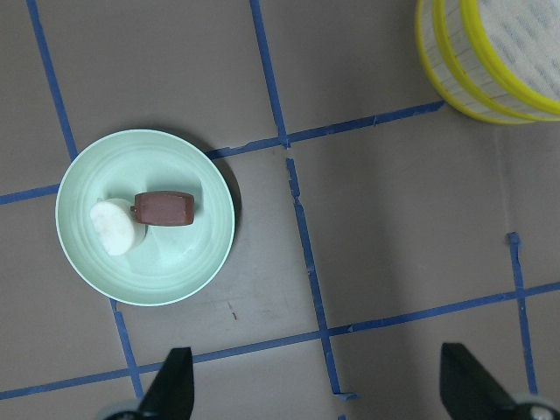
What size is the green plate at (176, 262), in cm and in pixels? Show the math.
Physical size ≈ 19.8 cm
Opposite edges: (56, 217), (234, 217)
Size in the image = 234 − 56 = 178 px
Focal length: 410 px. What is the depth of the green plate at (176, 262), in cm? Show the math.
Depth = focal length × physical size ÷ size in the image = 410 × 19.8 ÷ 178 = 45.6 cm
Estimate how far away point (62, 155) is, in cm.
47.0
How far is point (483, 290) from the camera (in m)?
0.499
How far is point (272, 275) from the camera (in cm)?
49.5
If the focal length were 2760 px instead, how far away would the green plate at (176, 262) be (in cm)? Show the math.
Depth = focal length × physical size ÷ size in the image = 2760 × 19.8 ÷ 178 = 307.0 cm
